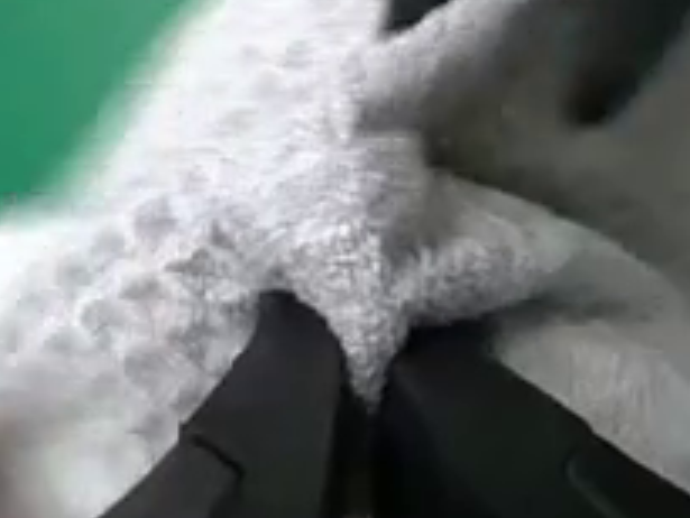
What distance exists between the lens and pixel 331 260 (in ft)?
0.32

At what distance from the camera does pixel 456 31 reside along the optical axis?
11.2cm

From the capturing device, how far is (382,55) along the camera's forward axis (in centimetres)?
11.2

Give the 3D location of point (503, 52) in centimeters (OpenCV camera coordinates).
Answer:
(1.6, -2.2, 11.4)

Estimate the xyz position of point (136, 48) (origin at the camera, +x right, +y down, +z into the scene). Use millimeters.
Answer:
(-100, -100, 505)

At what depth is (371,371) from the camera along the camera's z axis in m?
0.09

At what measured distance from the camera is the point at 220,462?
0.07 m

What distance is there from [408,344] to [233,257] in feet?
0.07

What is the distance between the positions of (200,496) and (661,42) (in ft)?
0.25

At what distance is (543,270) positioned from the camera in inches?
4.26

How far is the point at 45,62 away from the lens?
1.669 feet

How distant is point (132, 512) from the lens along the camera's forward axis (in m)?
0.07

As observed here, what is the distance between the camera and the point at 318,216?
10.1cm

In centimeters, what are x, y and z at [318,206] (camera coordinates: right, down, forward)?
(-0.3, -0.5, 10.1)

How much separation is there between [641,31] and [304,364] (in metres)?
0.06
